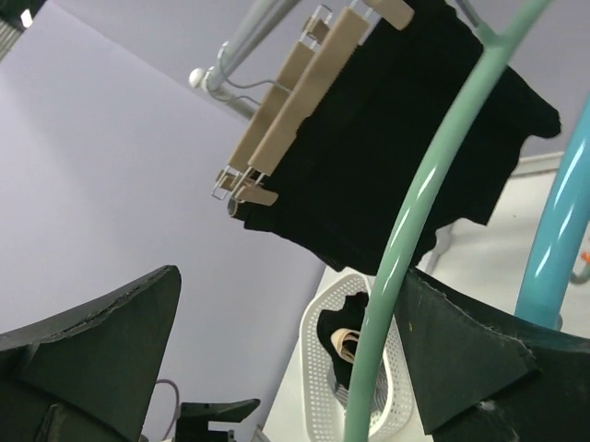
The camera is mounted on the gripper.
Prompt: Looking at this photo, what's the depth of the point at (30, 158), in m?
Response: About 0.78 meters from the camera.

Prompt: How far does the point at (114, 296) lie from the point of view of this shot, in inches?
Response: It's roughly 4 inches from the lens.

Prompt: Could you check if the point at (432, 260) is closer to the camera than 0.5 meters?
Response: No.

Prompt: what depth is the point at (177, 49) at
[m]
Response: Estimated at 0.87 meters.

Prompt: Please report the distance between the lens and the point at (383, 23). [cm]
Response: Depth: 34 centimeters.

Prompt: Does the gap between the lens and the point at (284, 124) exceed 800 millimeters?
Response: No.

